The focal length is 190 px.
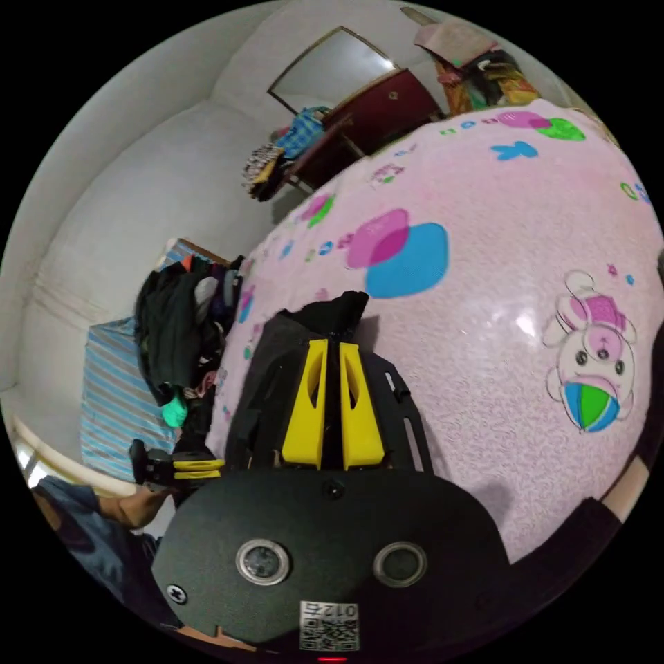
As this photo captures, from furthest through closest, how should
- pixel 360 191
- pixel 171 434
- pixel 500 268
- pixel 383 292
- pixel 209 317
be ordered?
pixel 171 434
pixel 209 317
pixel 360 191
pixel 383 292
pixel 500 268

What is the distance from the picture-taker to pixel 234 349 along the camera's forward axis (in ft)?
2.650

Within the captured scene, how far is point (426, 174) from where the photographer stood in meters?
0.308

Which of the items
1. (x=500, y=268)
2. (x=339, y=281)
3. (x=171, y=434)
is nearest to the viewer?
(x=500, y=268)

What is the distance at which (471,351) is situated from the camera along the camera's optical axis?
0.178 meters

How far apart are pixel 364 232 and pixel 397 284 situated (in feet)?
0.622

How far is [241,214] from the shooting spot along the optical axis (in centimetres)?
228.4

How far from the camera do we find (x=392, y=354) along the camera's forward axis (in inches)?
9.89

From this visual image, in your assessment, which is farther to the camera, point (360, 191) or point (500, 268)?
point (360, 191)

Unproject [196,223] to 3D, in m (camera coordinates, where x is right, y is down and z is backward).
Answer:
(-1.743, -1.494, -1.910)

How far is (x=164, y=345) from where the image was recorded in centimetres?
80.7

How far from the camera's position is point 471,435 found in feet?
0.491

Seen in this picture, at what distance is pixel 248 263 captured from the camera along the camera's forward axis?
51.68 inches

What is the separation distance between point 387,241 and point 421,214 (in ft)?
0.272

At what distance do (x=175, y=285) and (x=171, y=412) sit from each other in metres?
0.889

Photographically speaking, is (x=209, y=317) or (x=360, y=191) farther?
(x=209, y=317)

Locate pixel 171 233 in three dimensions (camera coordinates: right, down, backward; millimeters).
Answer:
(-1977, -1300, -1720)

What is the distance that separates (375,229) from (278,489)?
43.7 cm

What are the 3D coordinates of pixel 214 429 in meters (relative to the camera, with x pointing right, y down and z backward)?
(-0.522, 0.410, -0.723)

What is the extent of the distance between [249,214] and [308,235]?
252.0cm

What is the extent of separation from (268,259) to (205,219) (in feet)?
6.782

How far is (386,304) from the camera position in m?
0.286

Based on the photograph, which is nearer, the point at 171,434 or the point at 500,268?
the point at 500,268
